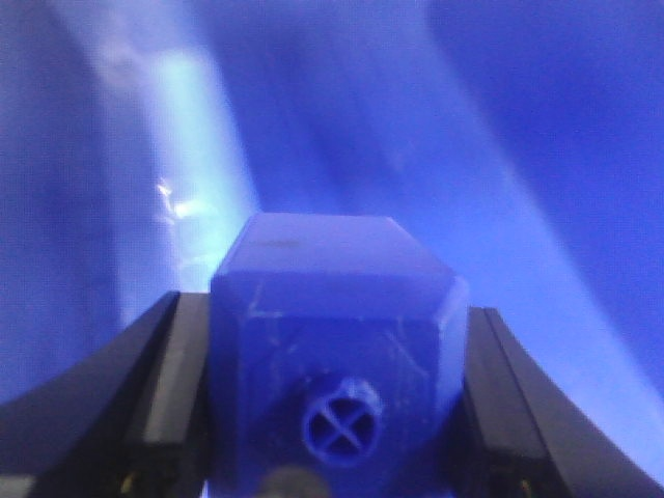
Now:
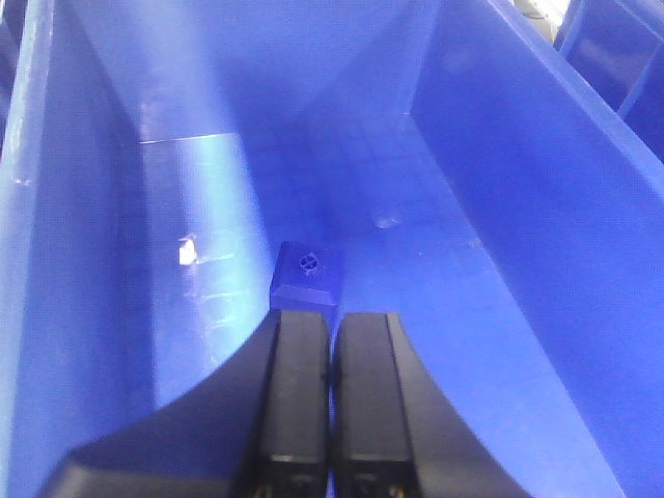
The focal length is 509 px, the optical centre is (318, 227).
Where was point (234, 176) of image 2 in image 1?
[212, 105]
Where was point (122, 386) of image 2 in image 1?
hidden
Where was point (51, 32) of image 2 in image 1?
out of view
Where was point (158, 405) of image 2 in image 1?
hidden
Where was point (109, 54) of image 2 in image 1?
out of view
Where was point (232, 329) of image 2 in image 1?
hidden
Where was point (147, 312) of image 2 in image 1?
[116, 292]
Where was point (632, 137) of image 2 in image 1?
out of view
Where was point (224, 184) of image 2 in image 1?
[200, 115]
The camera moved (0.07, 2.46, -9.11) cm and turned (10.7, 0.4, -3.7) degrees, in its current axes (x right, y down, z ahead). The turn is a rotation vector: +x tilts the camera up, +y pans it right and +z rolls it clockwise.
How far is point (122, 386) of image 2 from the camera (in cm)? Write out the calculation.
Match in image 1: hidden, so can't triangulate
Depth ≈ 35.1 cm
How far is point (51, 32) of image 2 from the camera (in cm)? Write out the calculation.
Match in image 1: out of view, so can't triangulate
Depth ≈ 35.5 cm
